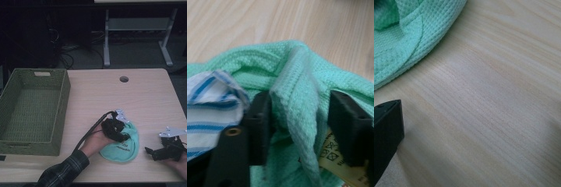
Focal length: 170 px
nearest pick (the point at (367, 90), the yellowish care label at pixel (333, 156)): the yellowish care label at pixel (333, 156)
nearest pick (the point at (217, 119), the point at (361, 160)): the point at (361, 160)
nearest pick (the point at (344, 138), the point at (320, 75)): the point at (344, 138)
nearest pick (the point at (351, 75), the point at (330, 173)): the point at (330, 173)
